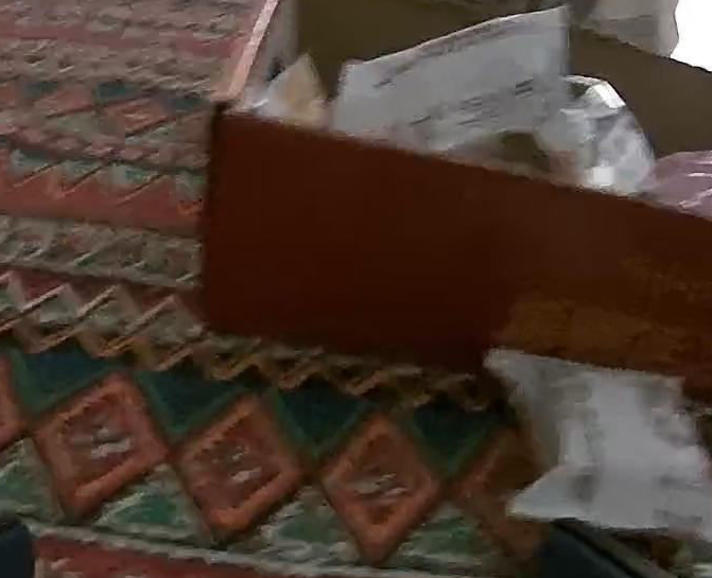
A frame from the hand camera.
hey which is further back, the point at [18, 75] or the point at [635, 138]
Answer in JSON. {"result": "point at [18, 75]"}
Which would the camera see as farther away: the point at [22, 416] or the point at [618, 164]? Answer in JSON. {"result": "point at [618, 164]"}
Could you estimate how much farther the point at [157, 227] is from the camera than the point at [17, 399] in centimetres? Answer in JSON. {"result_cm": 8.5}
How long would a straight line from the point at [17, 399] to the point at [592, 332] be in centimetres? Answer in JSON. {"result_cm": 16.5}
